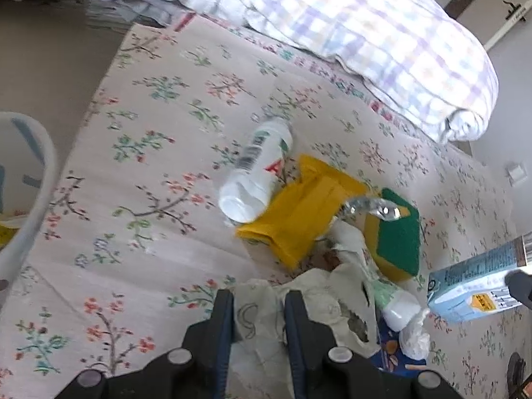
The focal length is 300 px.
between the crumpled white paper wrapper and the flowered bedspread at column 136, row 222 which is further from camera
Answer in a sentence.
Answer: Checking the crumpled white paper wrapper against the flowered bedspread, the farther from the camera turns out to be the flowered bedspread.
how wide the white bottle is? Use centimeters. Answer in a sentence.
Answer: The width across the white bottle works out to 3.9 cm.
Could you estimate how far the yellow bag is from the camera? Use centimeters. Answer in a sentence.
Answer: The photo places the yellow bag at a depth of 23.7 cm.
